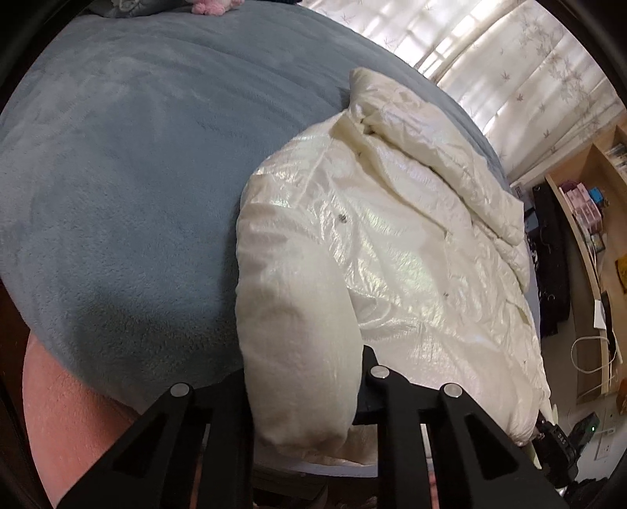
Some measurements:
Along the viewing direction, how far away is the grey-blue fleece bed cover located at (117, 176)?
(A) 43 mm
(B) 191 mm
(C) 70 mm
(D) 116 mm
(D) 116 mm
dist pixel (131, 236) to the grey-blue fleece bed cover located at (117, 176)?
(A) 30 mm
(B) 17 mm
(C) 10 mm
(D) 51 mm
(D) 51 mm
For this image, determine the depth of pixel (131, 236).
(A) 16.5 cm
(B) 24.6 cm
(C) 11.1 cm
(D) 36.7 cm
(C) 11.1 cm
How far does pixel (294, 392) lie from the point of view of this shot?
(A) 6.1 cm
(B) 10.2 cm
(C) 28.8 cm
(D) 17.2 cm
(A) 6.1 cm
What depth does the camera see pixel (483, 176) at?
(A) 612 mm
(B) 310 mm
(B) 310 mm
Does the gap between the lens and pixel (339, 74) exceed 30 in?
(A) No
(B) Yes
(A) No
